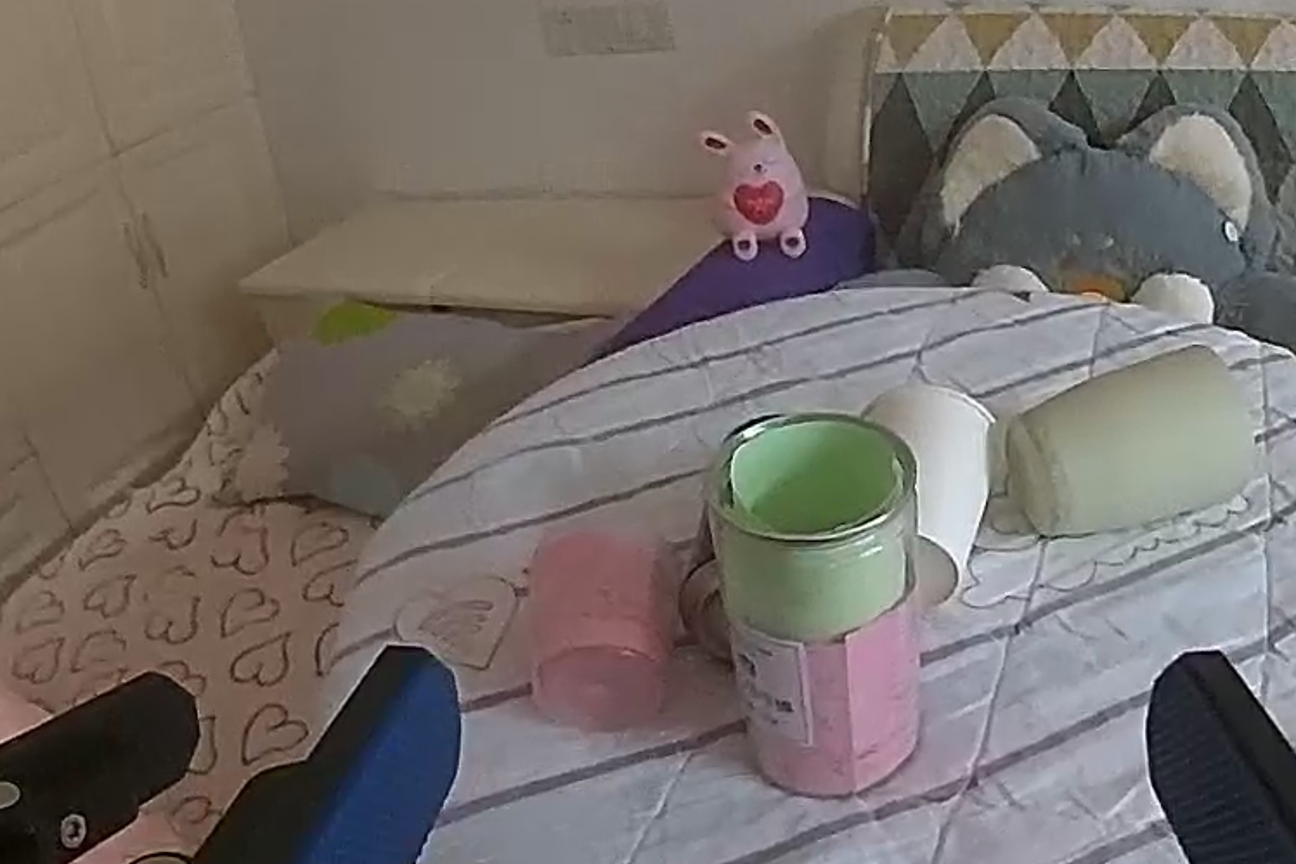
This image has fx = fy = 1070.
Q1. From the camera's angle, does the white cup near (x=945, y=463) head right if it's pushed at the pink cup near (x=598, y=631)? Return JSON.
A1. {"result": "no"}

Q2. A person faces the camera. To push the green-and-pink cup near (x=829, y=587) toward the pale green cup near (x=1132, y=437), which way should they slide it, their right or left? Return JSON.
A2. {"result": "left"}

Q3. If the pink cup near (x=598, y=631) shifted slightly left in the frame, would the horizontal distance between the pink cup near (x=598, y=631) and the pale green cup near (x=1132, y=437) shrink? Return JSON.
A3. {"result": "no"}

